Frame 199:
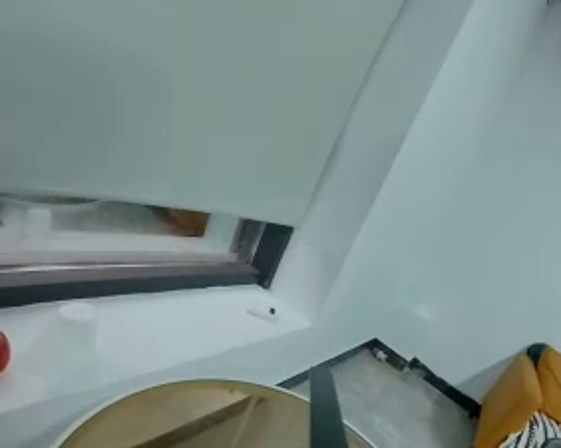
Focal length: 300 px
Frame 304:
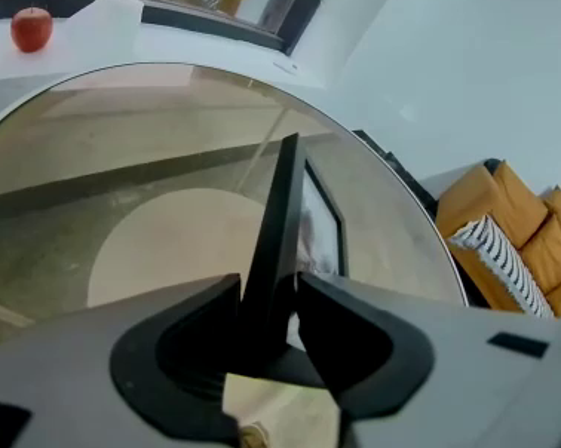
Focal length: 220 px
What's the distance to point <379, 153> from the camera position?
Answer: Around 161.3 cm
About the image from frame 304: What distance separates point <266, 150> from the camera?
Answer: Around 47.9 cm
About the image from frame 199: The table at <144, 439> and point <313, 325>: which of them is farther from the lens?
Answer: Point <313, 325>
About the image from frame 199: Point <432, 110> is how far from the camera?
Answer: Around 92.6 cm
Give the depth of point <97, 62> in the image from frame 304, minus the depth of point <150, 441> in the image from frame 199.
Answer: -17.9 cm
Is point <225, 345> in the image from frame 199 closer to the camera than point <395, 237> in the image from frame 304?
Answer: No
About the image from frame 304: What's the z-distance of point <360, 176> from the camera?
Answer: Around 43.5 cm
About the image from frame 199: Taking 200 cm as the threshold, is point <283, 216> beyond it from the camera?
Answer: No
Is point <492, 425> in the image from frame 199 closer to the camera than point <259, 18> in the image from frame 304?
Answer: No
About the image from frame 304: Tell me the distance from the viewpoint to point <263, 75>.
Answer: Around 54.3 cm
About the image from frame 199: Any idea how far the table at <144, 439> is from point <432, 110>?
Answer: Around 116.5 cm
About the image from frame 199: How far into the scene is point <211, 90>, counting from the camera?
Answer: Around 65.2 cm
